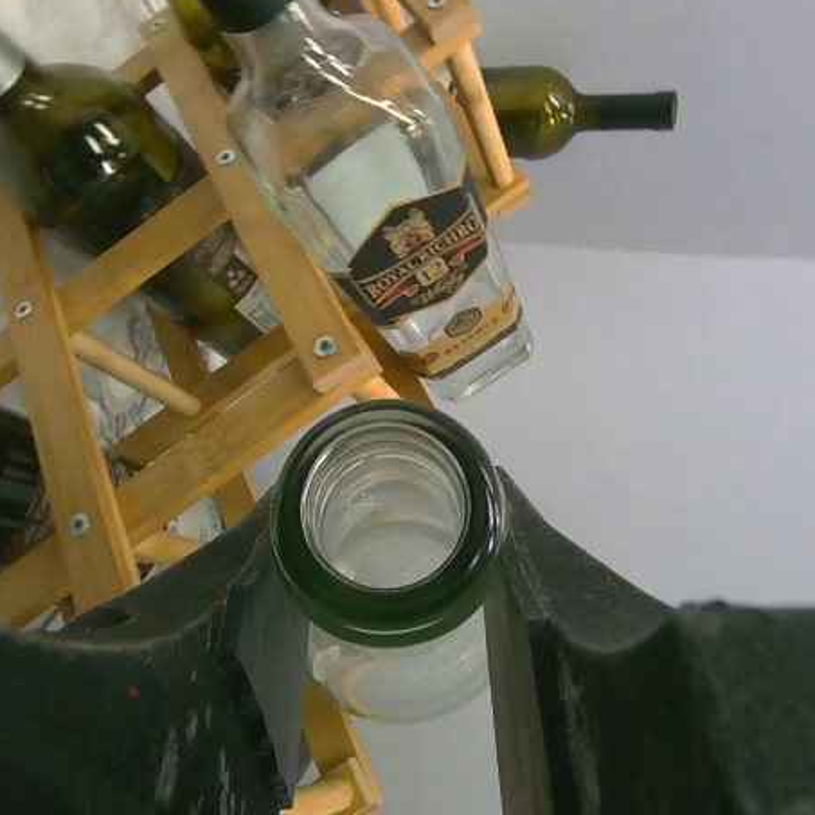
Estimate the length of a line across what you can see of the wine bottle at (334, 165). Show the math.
Real size ≈ 6.6 cm
Opposite edges: (272, 204), (443, 98)
Size in the image = sqrt((443 - 272)^2 + (204 - 98)^2) = 201 px
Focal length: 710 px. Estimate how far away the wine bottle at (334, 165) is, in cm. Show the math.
Distance = focal length * real size / size in the image = 710 * 6.6 / 201 = 23.3 cm
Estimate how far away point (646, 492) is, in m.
0.495
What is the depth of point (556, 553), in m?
0.095
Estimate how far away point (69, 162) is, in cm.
28.6
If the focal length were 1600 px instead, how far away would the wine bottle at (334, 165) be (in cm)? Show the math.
Distance = focal length * real size / size in the image = 1600 * 6.6 / 201 = 52.5 cm
